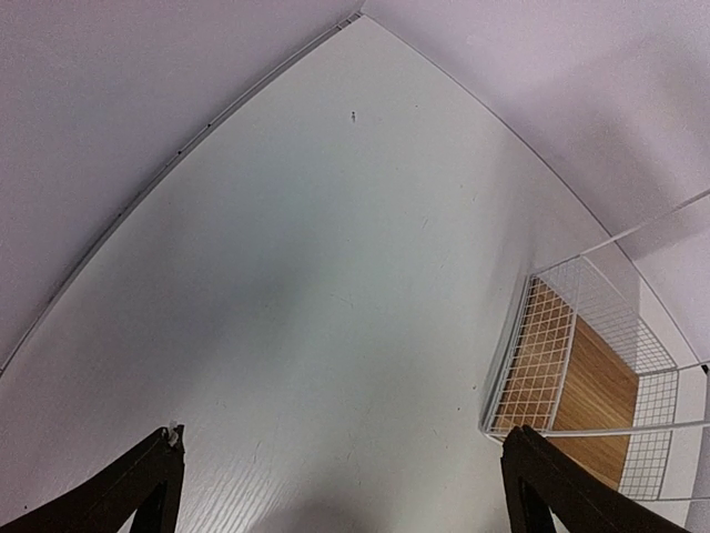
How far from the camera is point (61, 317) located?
0.224 m

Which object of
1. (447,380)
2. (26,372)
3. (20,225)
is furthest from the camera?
(447,380)

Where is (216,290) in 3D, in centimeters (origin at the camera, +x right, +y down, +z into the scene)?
(-9.7, 2.3, 27.8)

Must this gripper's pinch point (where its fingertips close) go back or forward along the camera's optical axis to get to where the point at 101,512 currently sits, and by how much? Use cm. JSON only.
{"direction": "back", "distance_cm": 4.0}

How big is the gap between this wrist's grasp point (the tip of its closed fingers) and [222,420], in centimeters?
19.0

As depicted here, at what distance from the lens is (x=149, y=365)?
0.241 m

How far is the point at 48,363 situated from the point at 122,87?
199 millimetres

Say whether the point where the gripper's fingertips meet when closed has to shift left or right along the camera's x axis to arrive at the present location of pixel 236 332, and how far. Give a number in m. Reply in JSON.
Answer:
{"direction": "left", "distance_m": 0.080}

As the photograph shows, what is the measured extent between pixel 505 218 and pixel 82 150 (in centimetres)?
42.9

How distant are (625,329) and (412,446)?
1.409 feet

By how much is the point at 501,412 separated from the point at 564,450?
0.386 ft

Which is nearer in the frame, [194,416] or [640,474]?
[194,416]

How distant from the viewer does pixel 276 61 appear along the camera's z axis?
370 mm

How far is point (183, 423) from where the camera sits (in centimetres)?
23.7

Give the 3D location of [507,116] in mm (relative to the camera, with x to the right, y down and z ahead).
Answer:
(248, -218, 509)

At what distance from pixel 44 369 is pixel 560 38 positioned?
25.42 inches

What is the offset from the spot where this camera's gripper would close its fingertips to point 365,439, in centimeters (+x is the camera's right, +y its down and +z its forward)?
(1.8, 9.2, 19.0)

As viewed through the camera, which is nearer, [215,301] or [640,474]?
[215,301]

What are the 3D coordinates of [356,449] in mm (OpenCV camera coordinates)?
(10, 151, 278)

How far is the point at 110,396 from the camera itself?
0.729 feet

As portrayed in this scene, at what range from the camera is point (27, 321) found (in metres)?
0.211

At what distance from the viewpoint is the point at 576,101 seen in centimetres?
43.3

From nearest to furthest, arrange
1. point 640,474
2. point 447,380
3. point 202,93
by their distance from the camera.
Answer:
point 202,93, point 447,380, point 640,474

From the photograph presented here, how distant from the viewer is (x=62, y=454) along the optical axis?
192 millimetres

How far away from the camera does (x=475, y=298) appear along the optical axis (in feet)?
1.217

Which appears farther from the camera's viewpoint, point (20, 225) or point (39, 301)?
point (39, 301)

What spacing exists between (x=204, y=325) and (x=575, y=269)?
460mm
